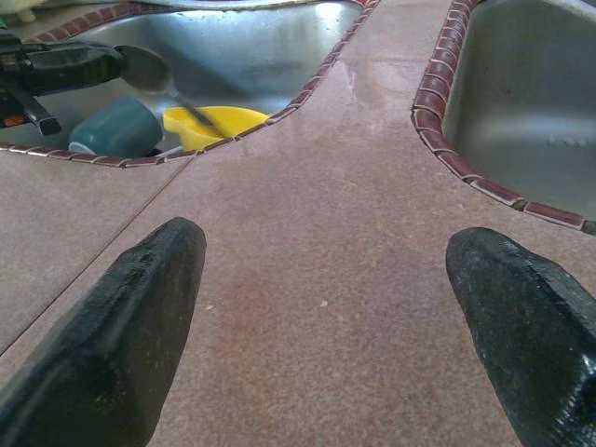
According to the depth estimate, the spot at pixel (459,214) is 13.5 cm from the camera.
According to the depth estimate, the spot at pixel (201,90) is 55.2 cm from the camera.
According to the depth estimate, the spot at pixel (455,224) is 13.2 cm from the camera.
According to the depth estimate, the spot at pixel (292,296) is 12.1 cm from the camera.
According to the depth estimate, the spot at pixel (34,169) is 21.7 cm from the camera.
